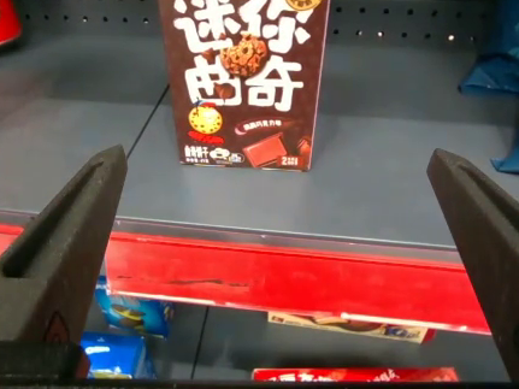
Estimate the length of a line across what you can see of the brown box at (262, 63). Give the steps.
True size ≈ 9.4 cm
Endpoints: (169, 63), (322, 63)
Size in pixels = 322 - 169 = 153 px
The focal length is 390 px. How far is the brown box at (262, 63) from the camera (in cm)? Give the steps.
Distance from the camera = focal length · true size / size in pixels = 390 · 9.4 / 153 = 24.0 cm
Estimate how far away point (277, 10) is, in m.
0.218
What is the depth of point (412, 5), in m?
0.446
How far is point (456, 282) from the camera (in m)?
0.222
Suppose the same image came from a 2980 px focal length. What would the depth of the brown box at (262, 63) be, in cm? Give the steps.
Distance from the camera = focal length · true size / size in pixels = 2980 · 9.4 / 153 = 183.1 cm
